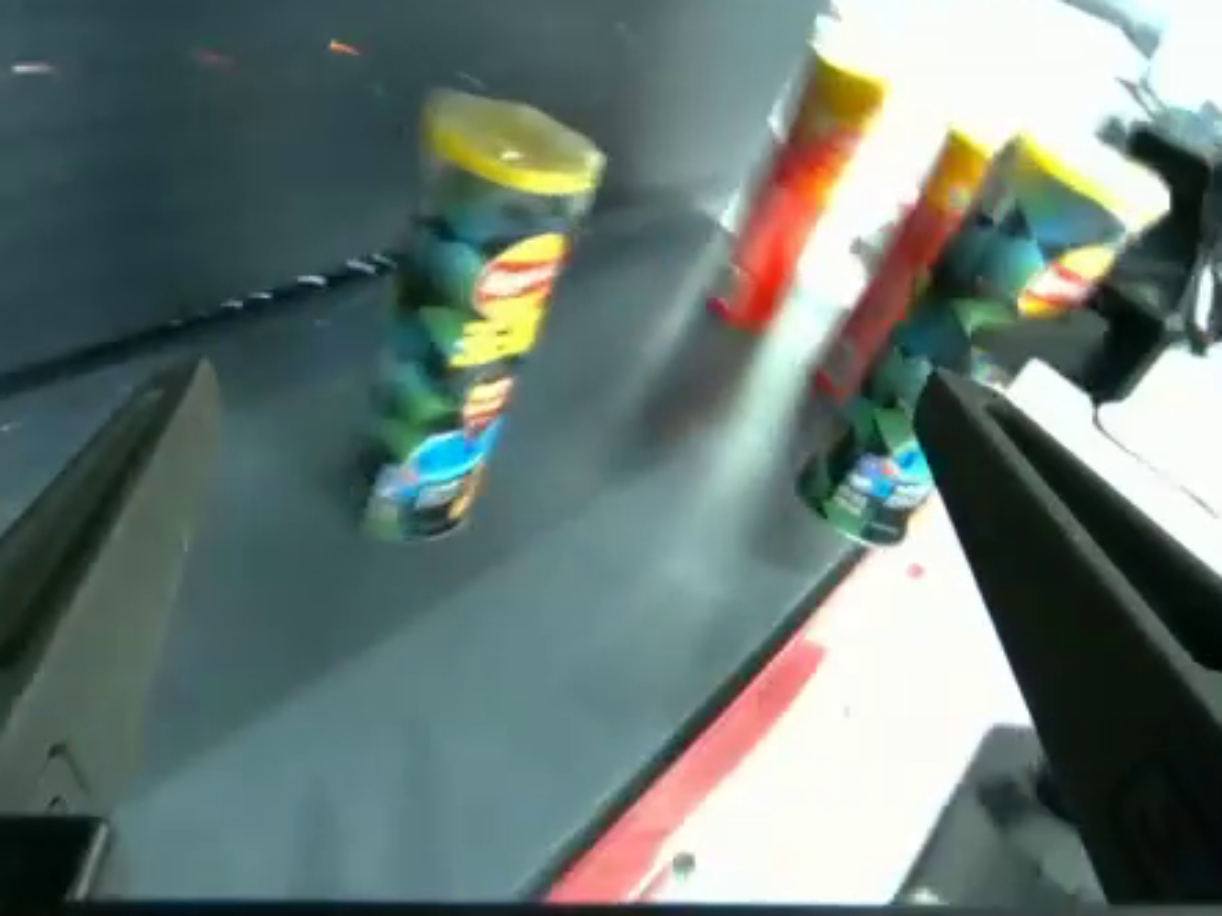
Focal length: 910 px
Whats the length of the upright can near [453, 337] ~8.1 inches
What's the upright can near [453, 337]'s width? ~2.6 inches
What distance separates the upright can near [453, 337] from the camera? ~14.7 inches
